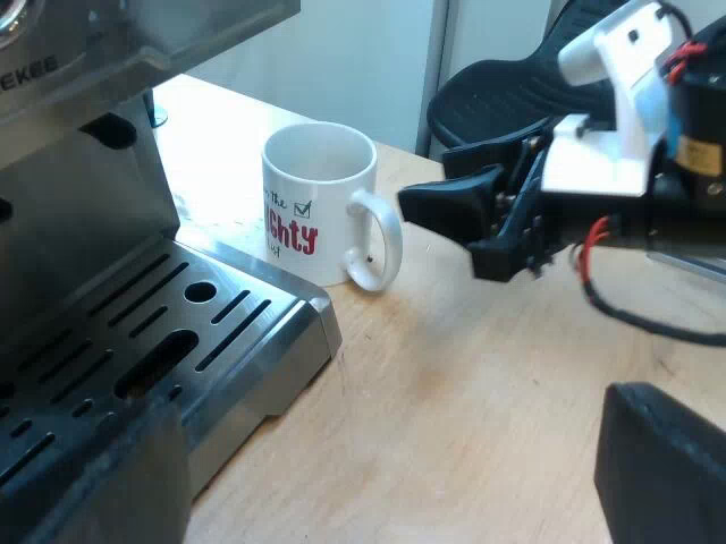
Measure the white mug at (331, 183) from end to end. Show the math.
True span ≈ 11.9 cm
Edge pixels: (329, 123), (335, 284)
Span in the image = √((335 − 329)² + (284 − 123)²) = 161 px
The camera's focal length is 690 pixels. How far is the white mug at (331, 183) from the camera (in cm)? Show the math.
Distance = focal length × true span / span in the image = 690 × 11.9 / 161 = 51.0 cm
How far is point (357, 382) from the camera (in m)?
0.447
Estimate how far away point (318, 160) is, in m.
0.517
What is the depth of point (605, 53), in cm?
32.1
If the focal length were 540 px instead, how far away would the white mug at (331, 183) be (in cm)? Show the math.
Distance = focal length × true span / span in the image = 540 × 11.9 / 161 = 39.9 cm
